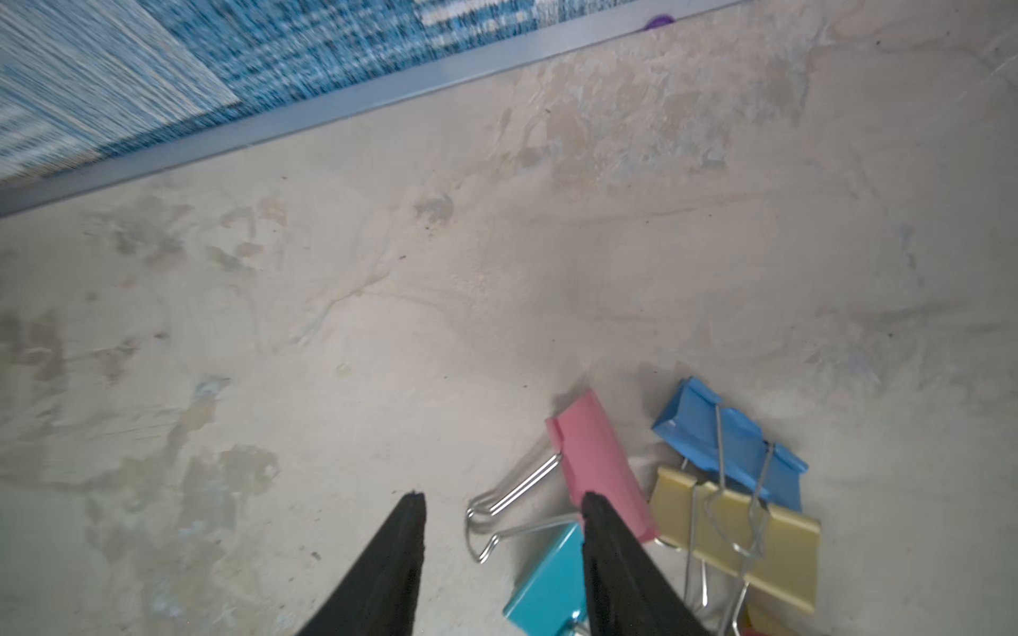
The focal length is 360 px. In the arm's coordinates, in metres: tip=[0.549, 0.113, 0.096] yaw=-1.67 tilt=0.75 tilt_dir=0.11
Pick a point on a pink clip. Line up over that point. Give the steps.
Pink clip: pixel (600, 468)
Where the gripper would land: (534, 478)
Error right in the image ≈ 0.027 m
Error up in the image ≈ 0.008 m
Image right, in the arm's axes = (cos(yaw), sin(yaw)) = (cos(-1.67), sin(-1.67)) = (-0.099, -0.995)
Image up, in the arm's axes = (-sin(yaw), cos(yaw)) = (0.995, -0.099)
Move = error right × image right + error up × image up = 0.027 × (-0.099, -0.995) + 0.008 × (0.995, -0.099) = (0.005, -0.028) m
Goal = tip + move = (0.549, 0.113) + (0.005, -0.028) = (0.554, 0.085) m
Length of the move = √(0.005² + (-0.028)²) = 0.028 m
Lined up before the move (within 0.02 m)? 0.028 ≥ 0.02, so no
